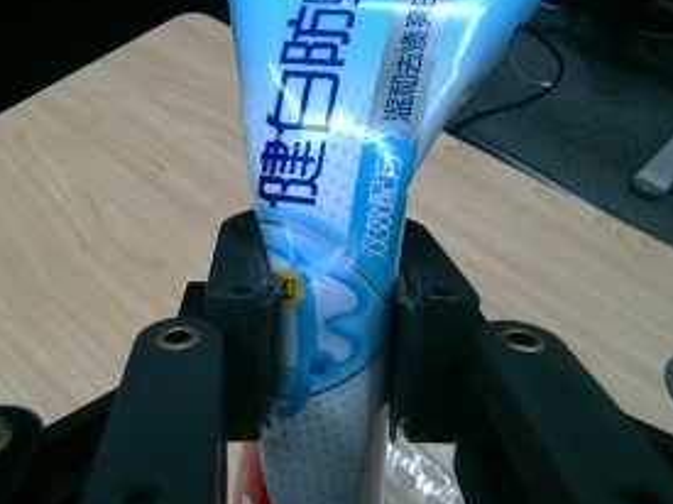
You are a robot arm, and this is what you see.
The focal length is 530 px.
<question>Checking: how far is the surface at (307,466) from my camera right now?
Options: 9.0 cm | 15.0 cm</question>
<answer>9.0 cm</answer>
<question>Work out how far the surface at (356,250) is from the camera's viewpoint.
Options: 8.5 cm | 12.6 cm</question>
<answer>8.5 cm</answer>
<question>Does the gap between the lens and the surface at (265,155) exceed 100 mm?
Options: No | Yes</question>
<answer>No</answer>
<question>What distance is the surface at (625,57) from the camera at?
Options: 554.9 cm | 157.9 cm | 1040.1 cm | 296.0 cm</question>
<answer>157.9 cm</answer>
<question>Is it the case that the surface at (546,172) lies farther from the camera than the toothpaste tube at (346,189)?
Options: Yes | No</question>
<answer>Yes</answer>
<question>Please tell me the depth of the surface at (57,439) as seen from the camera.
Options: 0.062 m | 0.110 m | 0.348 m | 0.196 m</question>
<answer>0.062 m</answer>
